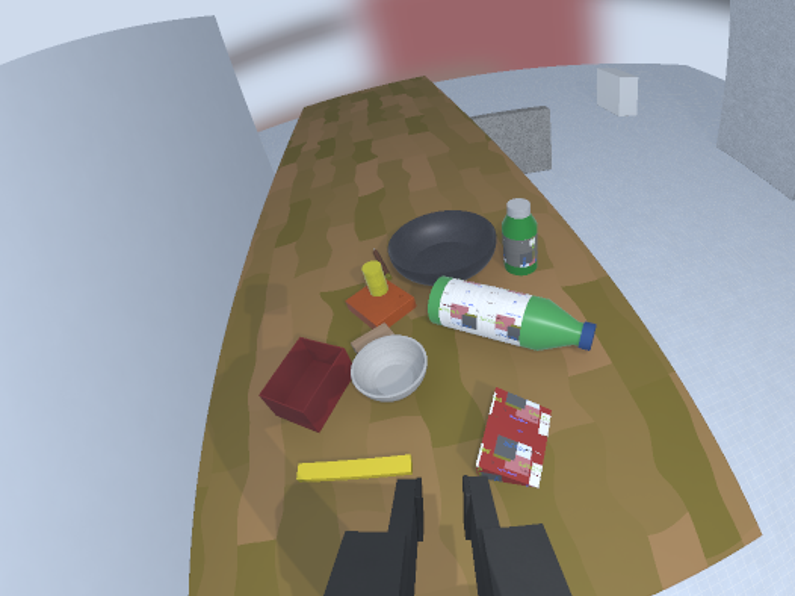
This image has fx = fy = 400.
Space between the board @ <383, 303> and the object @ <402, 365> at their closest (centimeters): 3.9 centimeters
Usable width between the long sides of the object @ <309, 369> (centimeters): 6.4 centimeters
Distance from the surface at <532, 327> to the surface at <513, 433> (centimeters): 11.4 centimeters
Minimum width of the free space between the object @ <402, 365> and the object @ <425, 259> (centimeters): 9.3 centimeters
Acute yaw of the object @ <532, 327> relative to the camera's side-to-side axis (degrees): 31 deg
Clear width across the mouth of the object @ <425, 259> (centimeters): 15.1 centimeters
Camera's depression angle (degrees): 41 deg
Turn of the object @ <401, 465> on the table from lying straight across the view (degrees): 0 deg
